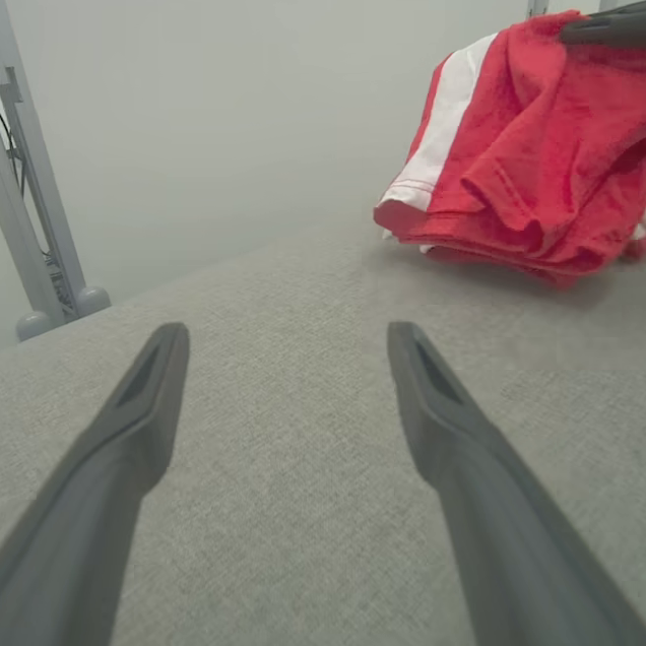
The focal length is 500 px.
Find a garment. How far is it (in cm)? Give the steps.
Location: (556, 126)
Edges: (494, 261), (587, 46)
Span in the image = √((587 − 494)² + (261 − 46)²) = 234 px
Real span ≈ 12.7 cm
Distance from the camera = focal length × real span ÷ span in the image = 500 × 12.7 ÷ 234 = 27.1 cm
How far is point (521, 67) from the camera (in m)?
0.281
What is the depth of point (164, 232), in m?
0.669
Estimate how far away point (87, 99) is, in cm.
54.8
